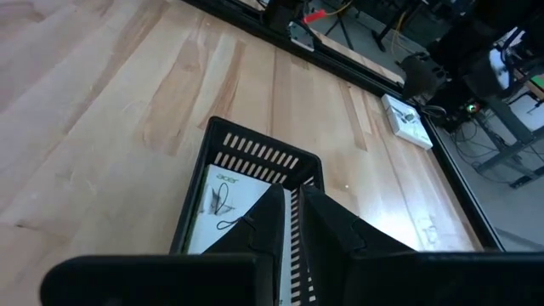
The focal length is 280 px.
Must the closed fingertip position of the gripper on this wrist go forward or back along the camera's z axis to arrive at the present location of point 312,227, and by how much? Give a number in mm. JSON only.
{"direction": "back", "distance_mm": 24}

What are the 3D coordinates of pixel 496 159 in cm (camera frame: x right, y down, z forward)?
(225.7, 9.2, 273.7)

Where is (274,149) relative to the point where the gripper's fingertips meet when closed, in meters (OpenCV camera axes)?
(-0.007, -0.020, 0.150)

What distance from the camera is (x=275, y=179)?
0.281 metres

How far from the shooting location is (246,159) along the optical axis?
264 millimetres

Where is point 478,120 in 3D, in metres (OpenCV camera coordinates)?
(2.332, -0.336, 3.072)

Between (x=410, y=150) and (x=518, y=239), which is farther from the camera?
(x=518, y=239)

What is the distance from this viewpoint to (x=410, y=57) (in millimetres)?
371

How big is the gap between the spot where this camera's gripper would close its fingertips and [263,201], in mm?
26

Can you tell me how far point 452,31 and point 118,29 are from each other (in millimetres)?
435

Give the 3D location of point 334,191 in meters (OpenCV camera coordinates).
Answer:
(0.076, 0.050, 0.334)

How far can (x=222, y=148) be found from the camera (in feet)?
0.835

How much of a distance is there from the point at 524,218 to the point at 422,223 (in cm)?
308.2

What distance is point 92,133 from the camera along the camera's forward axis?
0.779 feet

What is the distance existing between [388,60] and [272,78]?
3611 millimetres

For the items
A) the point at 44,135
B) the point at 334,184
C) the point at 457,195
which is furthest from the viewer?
the point at 457,195

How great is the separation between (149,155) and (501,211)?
3.136 metres

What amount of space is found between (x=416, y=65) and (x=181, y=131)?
310 millimetres

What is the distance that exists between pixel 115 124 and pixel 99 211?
8.8 cm

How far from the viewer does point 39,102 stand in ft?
0.765

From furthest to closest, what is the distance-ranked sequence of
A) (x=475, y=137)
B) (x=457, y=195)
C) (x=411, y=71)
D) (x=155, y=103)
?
1. (x=475, y=137)
2. (x=457, y=195)
3. (x=411, y=71)
4. (x=155, y=103)

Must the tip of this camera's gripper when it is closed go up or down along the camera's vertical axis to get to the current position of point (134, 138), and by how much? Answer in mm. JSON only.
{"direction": "up", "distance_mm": 30}

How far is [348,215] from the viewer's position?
77 mm

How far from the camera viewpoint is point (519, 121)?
8.767ft

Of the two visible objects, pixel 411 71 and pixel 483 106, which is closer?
pixel 411 71

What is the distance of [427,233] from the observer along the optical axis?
1.197 ft

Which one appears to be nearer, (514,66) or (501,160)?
(514,66)
